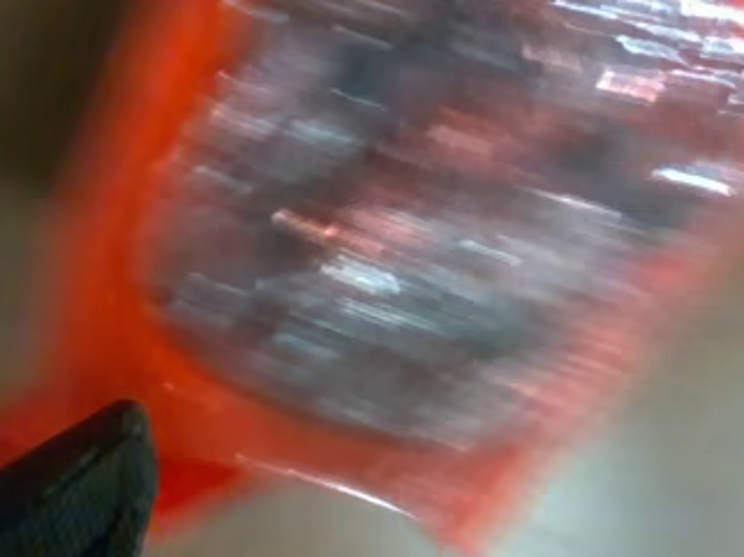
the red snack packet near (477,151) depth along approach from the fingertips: 0.065 m
